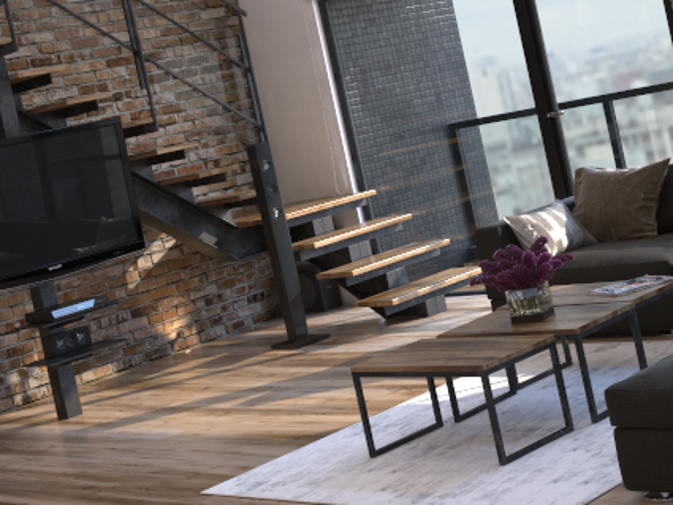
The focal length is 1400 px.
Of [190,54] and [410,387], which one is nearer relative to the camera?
[410,387]

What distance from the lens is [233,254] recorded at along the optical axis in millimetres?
8773

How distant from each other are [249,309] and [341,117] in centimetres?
143

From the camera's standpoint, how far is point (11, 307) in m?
8.17

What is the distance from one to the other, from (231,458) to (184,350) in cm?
325

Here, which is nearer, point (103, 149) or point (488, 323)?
point (488, 323)

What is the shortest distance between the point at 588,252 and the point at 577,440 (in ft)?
6.38

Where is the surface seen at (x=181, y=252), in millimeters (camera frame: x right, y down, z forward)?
(-1006, -1, 9077)

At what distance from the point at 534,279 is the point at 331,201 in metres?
3.53

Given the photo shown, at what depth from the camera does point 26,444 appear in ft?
23.0

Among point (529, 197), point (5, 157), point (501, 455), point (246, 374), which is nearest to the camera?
point (501, 455)

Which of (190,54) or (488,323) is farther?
(190,54)

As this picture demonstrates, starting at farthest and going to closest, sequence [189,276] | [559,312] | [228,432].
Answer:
1. [189,276]
2. [228,432]
3. [559,312]

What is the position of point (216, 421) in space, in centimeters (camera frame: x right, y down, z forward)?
(-56, 78, 659)

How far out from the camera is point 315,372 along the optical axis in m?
7.29

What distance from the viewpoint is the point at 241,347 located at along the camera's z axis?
8633 millimetres

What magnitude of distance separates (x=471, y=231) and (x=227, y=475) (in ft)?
11.6

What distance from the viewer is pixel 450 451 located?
203 inches

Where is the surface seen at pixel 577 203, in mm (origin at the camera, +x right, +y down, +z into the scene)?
(1229, -255, 7267)

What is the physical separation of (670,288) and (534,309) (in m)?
0.61

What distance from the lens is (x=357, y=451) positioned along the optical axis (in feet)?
17.9

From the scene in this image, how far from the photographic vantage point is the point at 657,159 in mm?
7696

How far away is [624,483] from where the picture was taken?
13.8 ft
